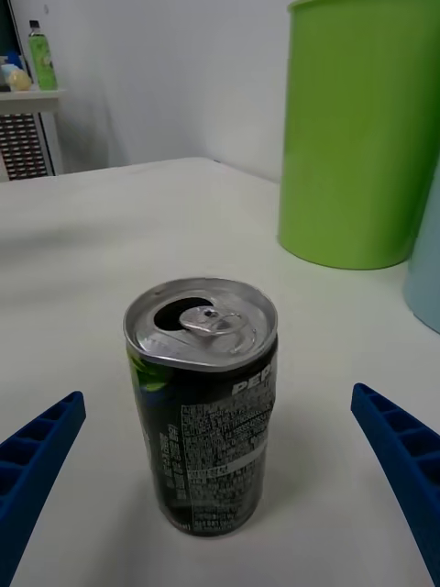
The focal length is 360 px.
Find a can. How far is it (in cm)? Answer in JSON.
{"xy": [203, 404], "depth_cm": 11.1}
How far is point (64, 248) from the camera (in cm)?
42.0
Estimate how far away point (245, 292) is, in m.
0.137
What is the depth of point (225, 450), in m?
0.127
